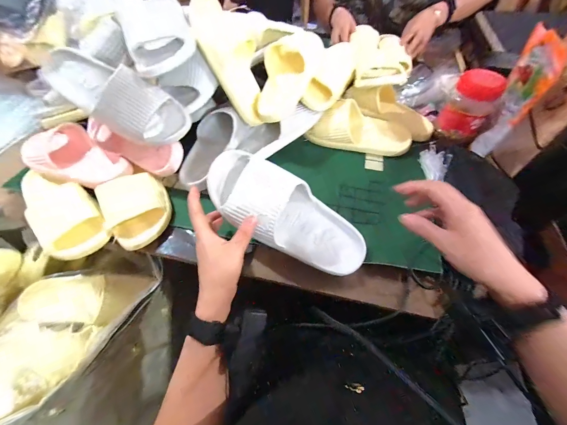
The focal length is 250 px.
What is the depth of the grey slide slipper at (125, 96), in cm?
43.6
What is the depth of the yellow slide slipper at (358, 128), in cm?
56.8
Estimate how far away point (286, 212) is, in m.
0.347
